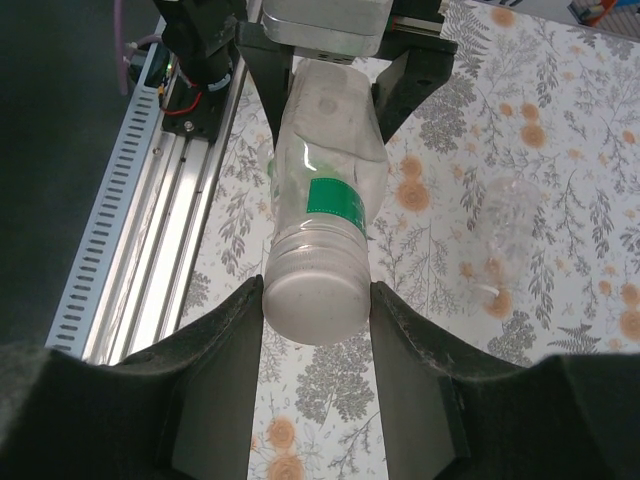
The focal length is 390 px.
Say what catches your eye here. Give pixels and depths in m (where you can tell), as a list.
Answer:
- small whitish round plastic cap [315,313]: 0.141 m
- clear plastic bottle [330,150]

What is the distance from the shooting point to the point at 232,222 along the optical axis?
0.49 meters

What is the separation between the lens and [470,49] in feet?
2.01

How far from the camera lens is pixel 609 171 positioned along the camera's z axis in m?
0.58

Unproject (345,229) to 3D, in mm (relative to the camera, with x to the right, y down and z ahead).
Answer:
(9, -3, 152)

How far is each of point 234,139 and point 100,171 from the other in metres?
0.17

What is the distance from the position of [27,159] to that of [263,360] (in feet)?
1.24

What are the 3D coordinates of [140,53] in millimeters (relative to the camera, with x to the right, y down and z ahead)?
(-249, -254, 535)

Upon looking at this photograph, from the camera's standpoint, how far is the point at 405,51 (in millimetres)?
185

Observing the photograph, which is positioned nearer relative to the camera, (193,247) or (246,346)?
(246,346)

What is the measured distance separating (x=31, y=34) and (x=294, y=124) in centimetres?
54.4

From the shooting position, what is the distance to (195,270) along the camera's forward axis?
465 mm

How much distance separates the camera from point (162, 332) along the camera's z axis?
0.44 m

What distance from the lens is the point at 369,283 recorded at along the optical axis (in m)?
0.15

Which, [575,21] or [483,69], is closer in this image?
[483,69]

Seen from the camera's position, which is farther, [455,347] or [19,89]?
[19,89]

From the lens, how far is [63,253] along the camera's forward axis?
1.480 ft

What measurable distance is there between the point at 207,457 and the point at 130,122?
0.52 metres
